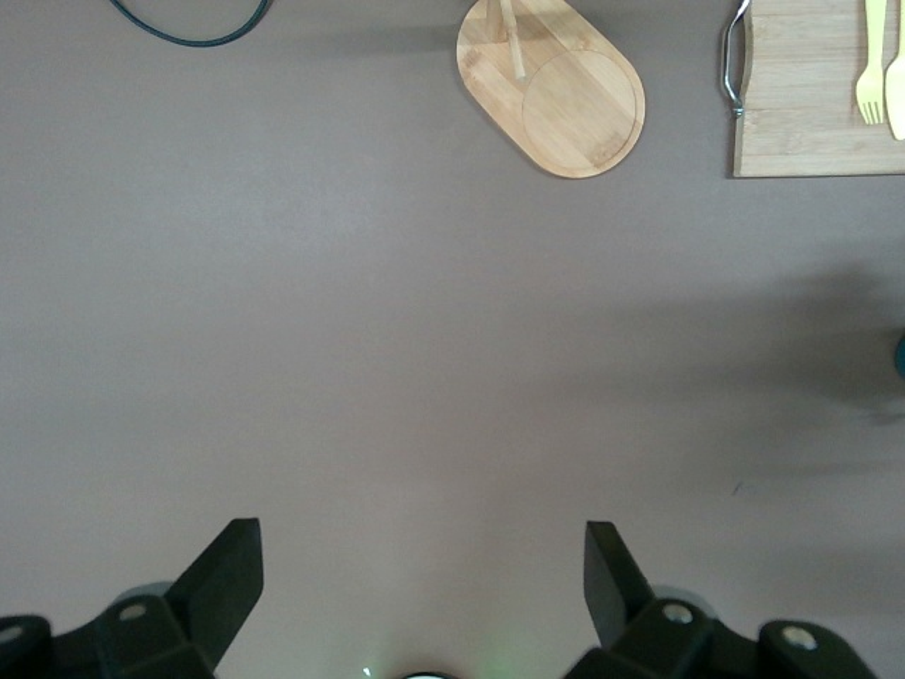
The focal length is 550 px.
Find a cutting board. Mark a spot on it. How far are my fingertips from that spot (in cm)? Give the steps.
Where the fingertips would meet: pixel (422, 552), depth ≈ 16.4 cm
Cutting board: pixel (573, 113), depth ≈ 57.5 cm
Forward = object depth − fingertip depth = 57.5 − 16.4 = 41.1 cm
Right of the fingertips ≈ 13.3 cm
Down from the fingertips ≈ -30.7 cm
Distance = √(forward² + right² + down²) = √(41.1² + 13.3² + (-30.7)²) = 53.0 cm
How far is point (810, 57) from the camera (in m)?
0.55
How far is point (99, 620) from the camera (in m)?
0.10
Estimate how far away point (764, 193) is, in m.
0.59
